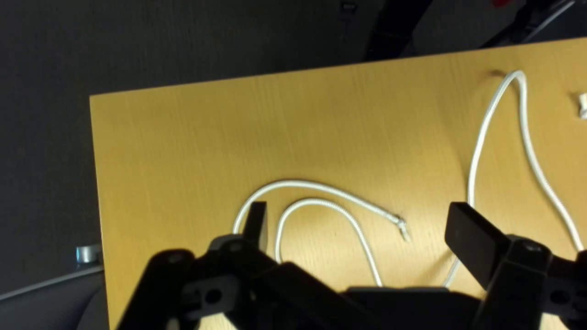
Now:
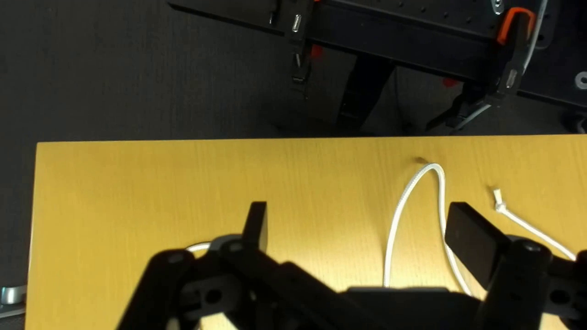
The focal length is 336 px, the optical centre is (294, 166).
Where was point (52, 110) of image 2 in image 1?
[54, 96]
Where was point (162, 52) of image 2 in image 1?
[160, 24]
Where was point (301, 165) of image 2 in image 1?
[371, 92]
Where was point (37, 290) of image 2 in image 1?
[111, 247]
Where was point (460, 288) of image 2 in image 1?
[548, 200]
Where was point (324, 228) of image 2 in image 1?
[402, 154]
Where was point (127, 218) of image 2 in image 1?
[194, 166]
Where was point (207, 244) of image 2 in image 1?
[281, 183]
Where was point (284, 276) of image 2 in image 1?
on the gripper
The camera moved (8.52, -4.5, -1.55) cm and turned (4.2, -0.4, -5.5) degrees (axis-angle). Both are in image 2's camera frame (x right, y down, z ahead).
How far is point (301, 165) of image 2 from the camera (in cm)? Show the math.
Match in image 1: (371, 92)
Lens distortion: small
With the camera's turn undone = (371, 92) rotated by (-4.2, 0.4, 5.5) degrees = (378, 125)
Disparity in x = 378 - 301 = 77 px
Pixels from centre = 378 - 294 = 84 px
Depth = (focal length * move right - pixels from centre * move ahead) / disparity = (336 * 8.52 - 84 * (-1.55)) / 77 = (2862.72 - (-130.2)) / 77 = 2992.92 / 77 = 38.9 cm
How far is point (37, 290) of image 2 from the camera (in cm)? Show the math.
Match in image 1: (111, 247)
Lens distortion: small
With the camera's turn undone = (111, 247) rotated by (-4.2, 0.4, 5.5) degrees = (102, 255)
Disparity in x = 102 - 37 = 65 px
Pixels from centre = 102 - 294 = -192 px
Depth = (focal length * move right - pixels from centre * move ahead) / disparity = (336 * 8.52 - (-192) * (-1.55)) / 65 = (2862.72 - 297.6) / 65 = 2565.12 / 65 = 39.5 cm
